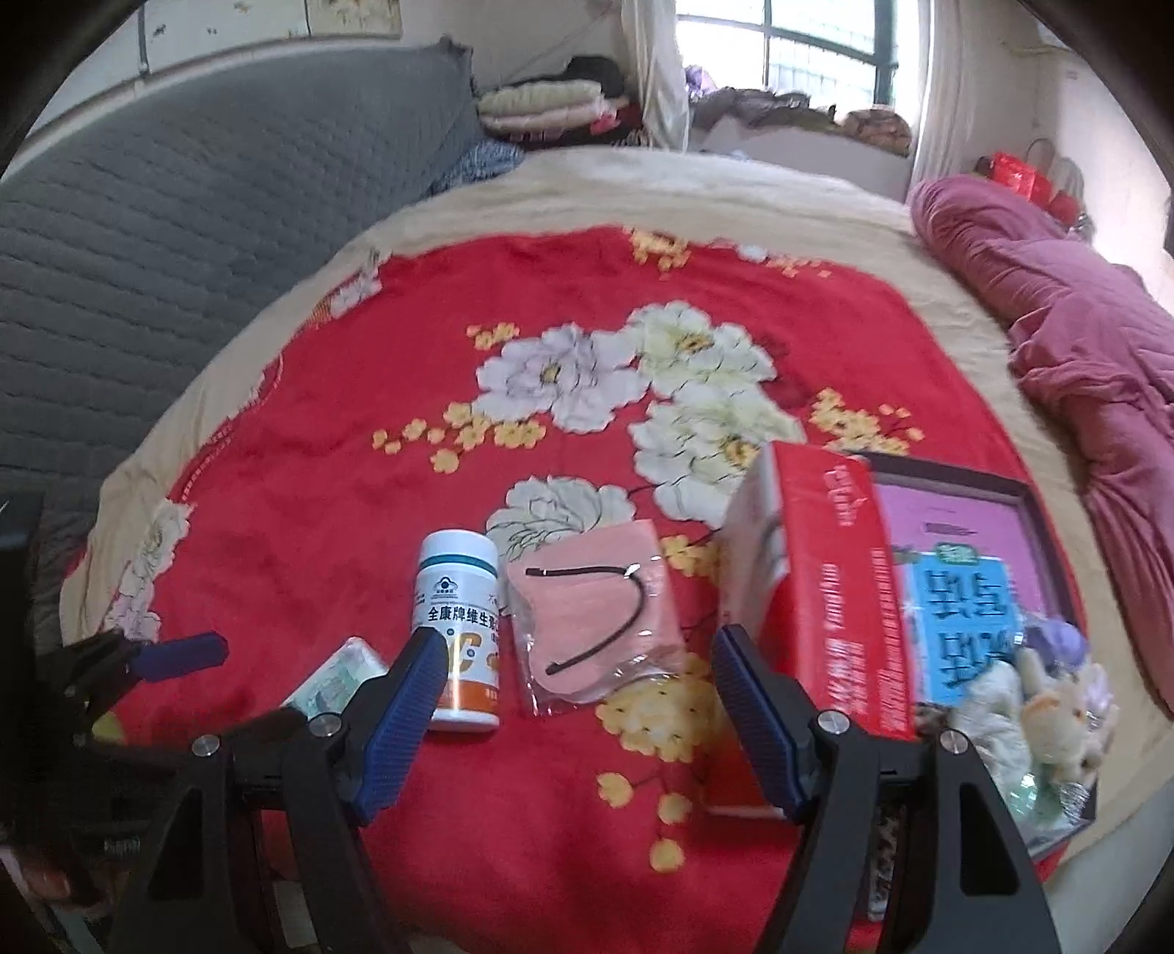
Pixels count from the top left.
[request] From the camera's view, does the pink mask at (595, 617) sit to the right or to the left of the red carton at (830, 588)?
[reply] left
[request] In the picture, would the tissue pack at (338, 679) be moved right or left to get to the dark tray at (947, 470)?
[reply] right
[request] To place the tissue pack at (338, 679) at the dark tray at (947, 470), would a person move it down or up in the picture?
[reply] up
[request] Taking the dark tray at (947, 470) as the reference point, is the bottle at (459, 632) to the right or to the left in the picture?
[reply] left
